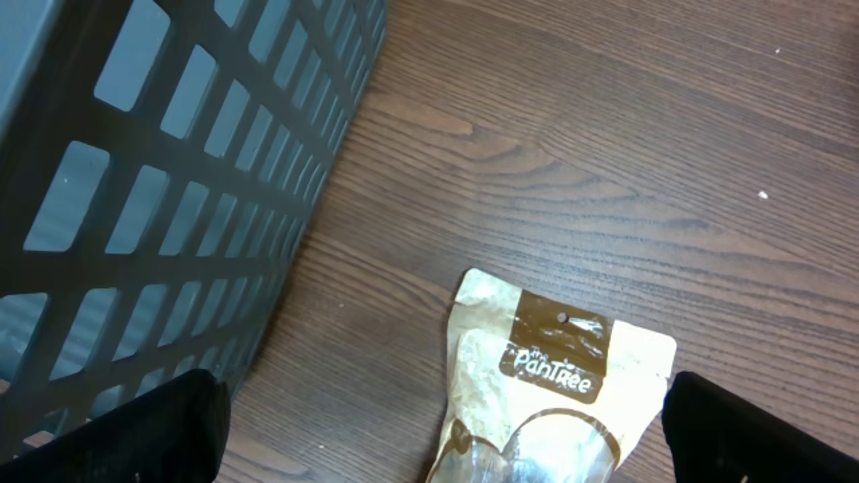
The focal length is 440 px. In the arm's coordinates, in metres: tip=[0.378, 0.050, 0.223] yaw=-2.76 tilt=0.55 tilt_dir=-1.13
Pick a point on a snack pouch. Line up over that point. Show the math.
Snack pouch: at (559, 370)
Going straight down, the gripper lands at: (440, 318)
Gap right in the picture ≈ 0.081 m
Gap up in the picture ≈ -0.034 m
Picture right, in the arm's axes = (cos(yaw), sin(yaw)) = (cos(-2.76), sin(-2.76)) = (-0.928, -0.372)
Picture up, in the arm's axes = (-sin(yaw), cos(yaw)) = (0.372, -0.928)
Move = gap right · picture right + gap up · picture up = 0.081 · (-0.928, -0.372) + (-0.034) · (0.372, -0.928) = (-0.088, 0.001) m
Target = tip + move = (0.378, 0.050) + (-0.088, 0.001) = (0.290, 0.051) m
Length of the move = √((-0.088)² + 0.001²) = 0.088 m
Lined up already (within 0.02 m)? 0.088 ≥ 0.02, so no
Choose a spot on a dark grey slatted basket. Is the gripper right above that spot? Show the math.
Dark grey slatted basket: at (180, 99)
Going straight down, the gripper lands at: (440, 318)
Gap right in the picture ≈ -0.072 m
Gap up in the picture ≈ 0.075 m
Picture right, in the arm's axes = (cos(yaw), sin(yaw)) = (cos(-2.76), sin(-2.76)) = (-0.928, -0.372)
Picture up, in the arm's axes = (-sin(yaw), cos(yaw)) = (0.372, -0.928)
Move = gap right · picture right + gap up · picture up = -0.072 · (-0.928, -0.372) + 0.075 · (0.372, -0.928) = (0.095, -0.043) m
Target = tip + move = (0.378, 0.050) + (0.095, -0.043) = (0.473, 0.007) m
Length of the move = √(0.095² + (-0.043)²) = 0.104 m
Lined up (within 0.02 m)? 0.104 ≥ 0.02, so no
